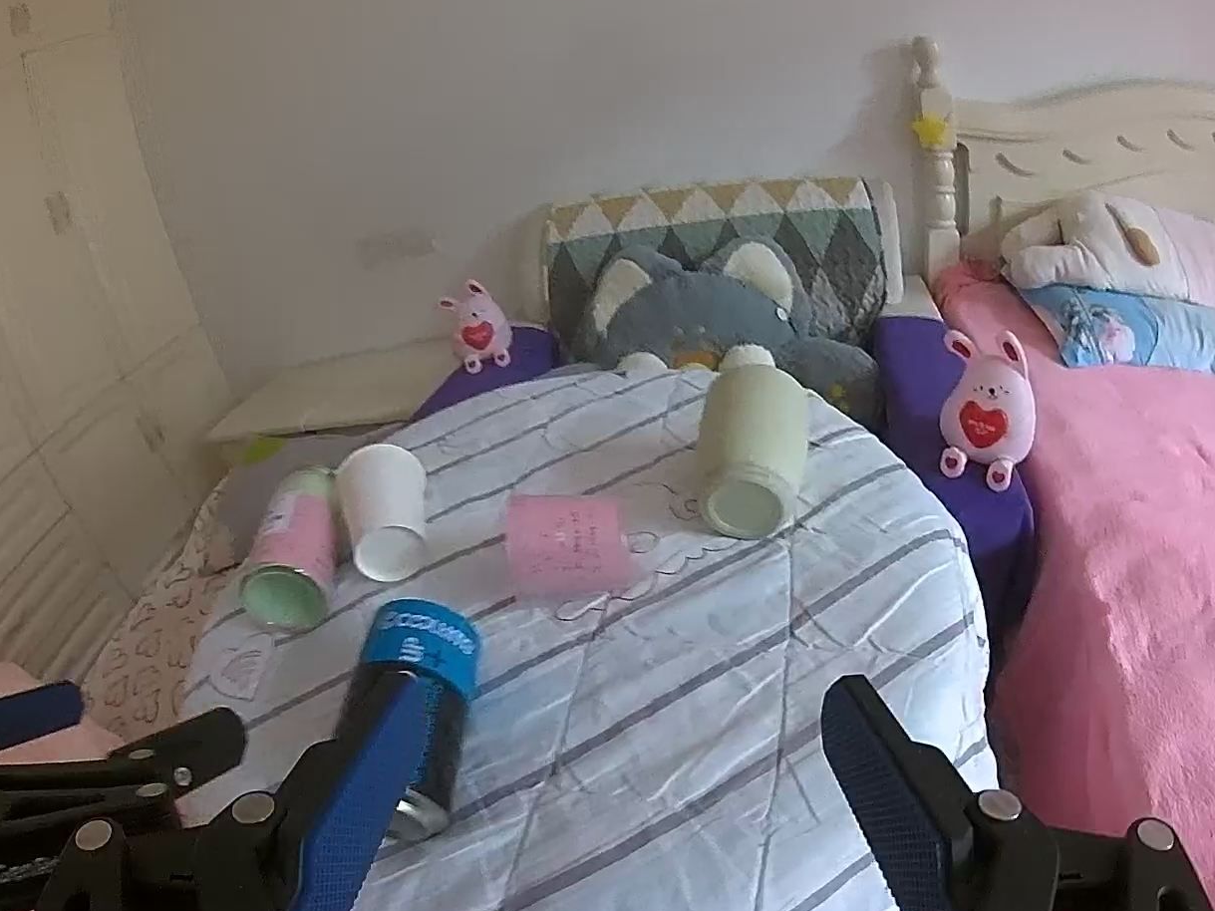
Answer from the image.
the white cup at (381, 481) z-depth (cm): 41.4
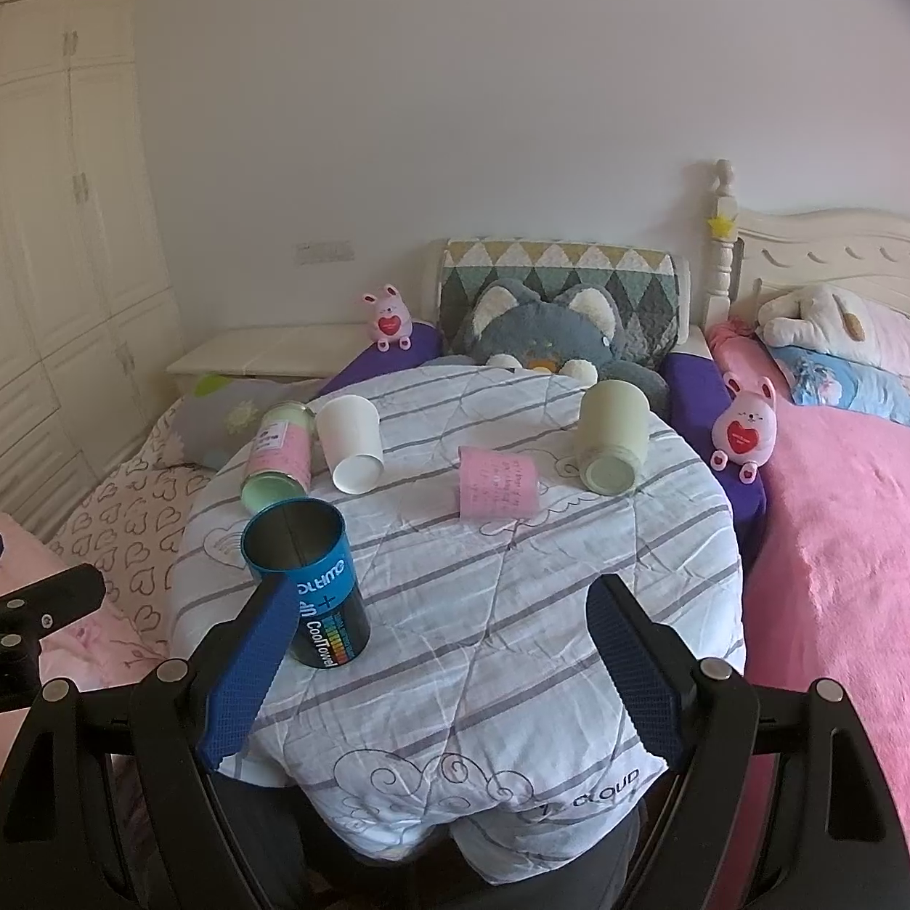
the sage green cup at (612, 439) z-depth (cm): 38.0
